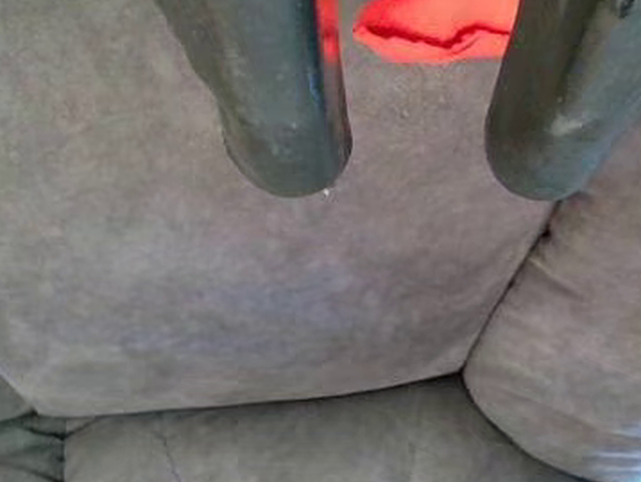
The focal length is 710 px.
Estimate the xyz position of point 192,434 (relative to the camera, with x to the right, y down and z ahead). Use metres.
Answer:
(-0.136, 0.210, 0.798)

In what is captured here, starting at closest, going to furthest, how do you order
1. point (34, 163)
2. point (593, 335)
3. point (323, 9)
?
point (323, 9) → point (34, 163) → point (593, 335)

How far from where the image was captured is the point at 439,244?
564 millimetres

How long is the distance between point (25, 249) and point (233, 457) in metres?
0.362

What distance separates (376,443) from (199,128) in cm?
46.5

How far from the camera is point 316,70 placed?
0.233 feet

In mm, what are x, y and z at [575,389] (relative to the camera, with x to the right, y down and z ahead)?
(242, 142, 650)

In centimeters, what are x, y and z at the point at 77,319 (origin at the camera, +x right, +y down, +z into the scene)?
(-19.4, 6.4, 60.5)

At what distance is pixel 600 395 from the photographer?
0.634 meters

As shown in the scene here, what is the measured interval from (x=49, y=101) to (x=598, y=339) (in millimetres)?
448

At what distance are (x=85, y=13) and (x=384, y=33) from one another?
21.0 centimetres

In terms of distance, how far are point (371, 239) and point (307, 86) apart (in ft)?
1.565

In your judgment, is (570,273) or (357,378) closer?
(570,273)

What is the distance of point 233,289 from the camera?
22.87 inches

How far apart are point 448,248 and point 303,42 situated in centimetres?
51.7

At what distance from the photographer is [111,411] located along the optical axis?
2.617ft

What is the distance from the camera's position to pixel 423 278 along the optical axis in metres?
0.601

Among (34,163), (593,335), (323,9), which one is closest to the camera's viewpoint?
(323,9)

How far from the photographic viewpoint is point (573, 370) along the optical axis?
629 millimetres

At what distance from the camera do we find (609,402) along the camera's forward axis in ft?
2.080

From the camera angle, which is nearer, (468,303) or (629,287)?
(629,287)

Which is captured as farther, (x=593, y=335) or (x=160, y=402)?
(x=160, y=402)

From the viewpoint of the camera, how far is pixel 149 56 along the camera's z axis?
436 mm
